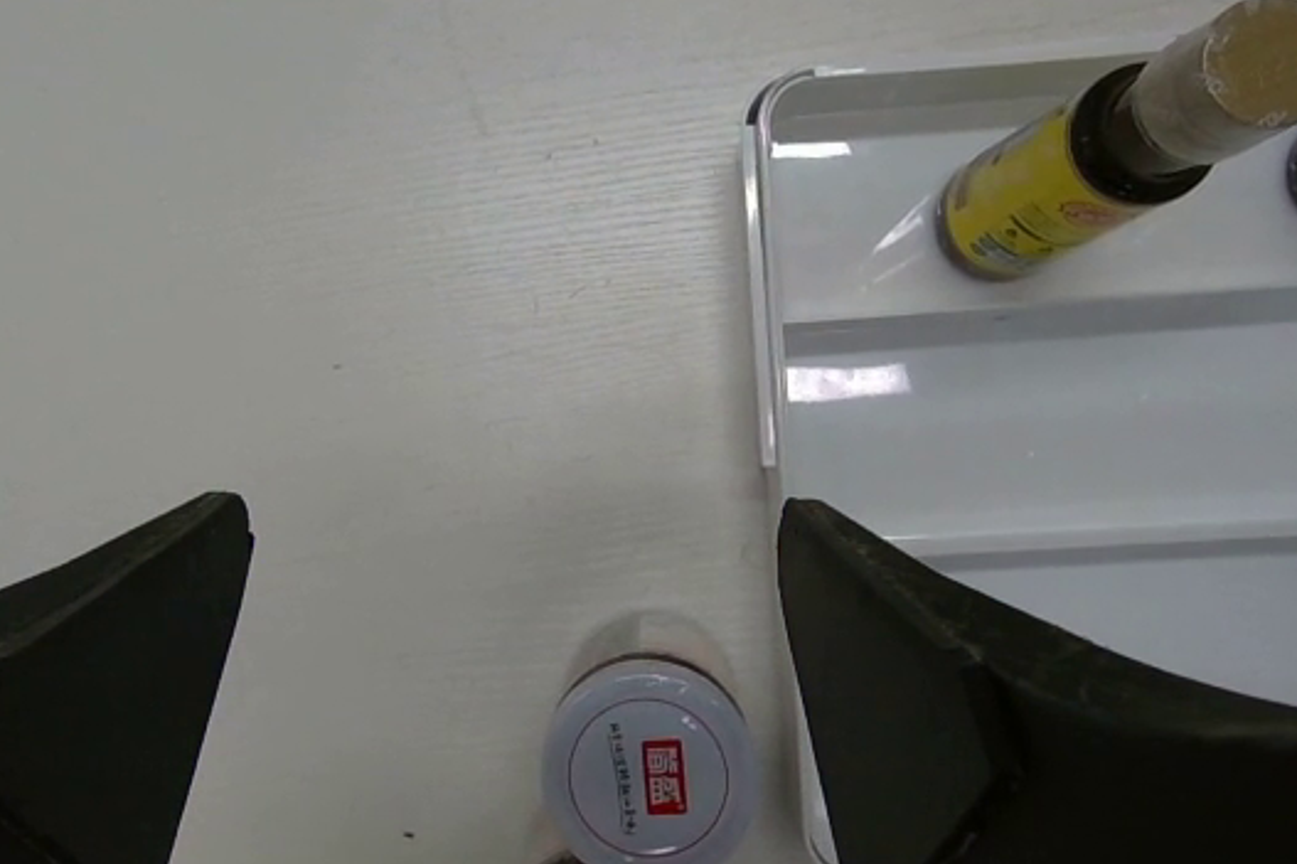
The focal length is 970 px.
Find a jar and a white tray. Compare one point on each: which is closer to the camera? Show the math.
Jar: at (650, 759), depth ≈ 26.8 cm
White tray: at (1098, 439), depth ≈ 34.2 cm
Depths: 26.8 < 34.2
Closer: jar
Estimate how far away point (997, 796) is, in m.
0.075
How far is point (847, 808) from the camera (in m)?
0.114
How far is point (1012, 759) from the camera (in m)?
0.073
